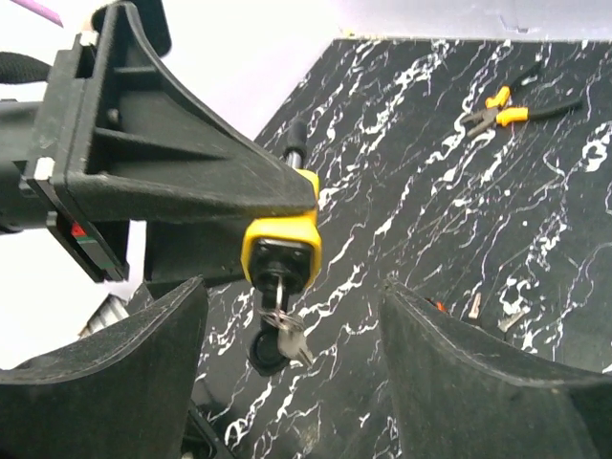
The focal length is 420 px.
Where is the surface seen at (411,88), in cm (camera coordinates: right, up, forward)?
(17.3, 23.2, 68.7)

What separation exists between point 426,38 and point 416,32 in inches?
1.12

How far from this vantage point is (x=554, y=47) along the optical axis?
1.928 ft

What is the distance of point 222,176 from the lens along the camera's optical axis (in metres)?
0.151

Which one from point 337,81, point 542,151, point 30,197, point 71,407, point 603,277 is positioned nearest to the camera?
point 71,407

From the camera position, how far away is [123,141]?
0.143 metres

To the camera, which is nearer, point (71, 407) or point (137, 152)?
point (71, 407)

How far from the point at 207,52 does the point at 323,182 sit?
0.333m

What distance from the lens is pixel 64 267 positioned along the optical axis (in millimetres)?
722

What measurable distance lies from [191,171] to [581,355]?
0.398 meters

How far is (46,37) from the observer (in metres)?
0.594

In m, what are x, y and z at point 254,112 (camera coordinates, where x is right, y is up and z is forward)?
(-0.107, 0.242, 0.857)

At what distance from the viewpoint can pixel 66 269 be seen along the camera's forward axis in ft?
2.383

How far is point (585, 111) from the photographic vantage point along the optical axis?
0.511 meters

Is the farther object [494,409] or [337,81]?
[337,81]

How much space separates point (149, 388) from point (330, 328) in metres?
0.447

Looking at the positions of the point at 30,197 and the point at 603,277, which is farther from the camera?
the point at 603,277

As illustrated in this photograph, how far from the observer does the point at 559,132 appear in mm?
513

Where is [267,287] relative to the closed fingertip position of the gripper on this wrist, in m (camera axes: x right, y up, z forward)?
(-0.004, -0.003, 0.013)

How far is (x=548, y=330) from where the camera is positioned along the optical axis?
40.5cm

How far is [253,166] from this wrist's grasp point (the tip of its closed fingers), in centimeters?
4.4

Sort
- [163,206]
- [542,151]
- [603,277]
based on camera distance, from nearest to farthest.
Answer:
[163,206] → [603,277] → [542,151]

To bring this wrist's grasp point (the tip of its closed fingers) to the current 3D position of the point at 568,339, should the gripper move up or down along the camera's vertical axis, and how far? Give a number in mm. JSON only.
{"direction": "down", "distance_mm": 85}

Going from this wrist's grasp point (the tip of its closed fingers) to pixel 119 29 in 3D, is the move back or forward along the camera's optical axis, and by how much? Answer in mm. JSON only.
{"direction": "forward", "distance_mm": 19}

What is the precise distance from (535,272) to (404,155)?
25.4 cm

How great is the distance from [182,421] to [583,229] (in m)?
0.461

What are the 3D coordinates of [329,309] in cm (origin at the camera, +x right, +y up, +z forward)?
(3.0, -10.4, 54.0)
